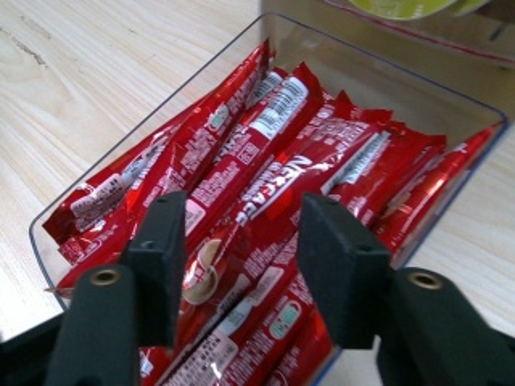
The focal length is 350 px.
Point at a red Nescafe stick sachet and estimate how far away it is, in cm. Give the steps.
Pixel: (182, 164)
Edge pixels: (154, 159), (184, 188)
Apparent size = √((184 - 154)² + (188 - 159)²) = 42 px
Real size ≈ 1.8 cm
Distance = focal length × real size / apparent size = 350 × 1.8 / 42 = 15.0 cm
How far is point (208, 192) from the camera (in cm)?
15.0
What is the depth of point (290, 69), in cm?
20.2
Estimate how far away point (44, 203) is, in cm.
22.8
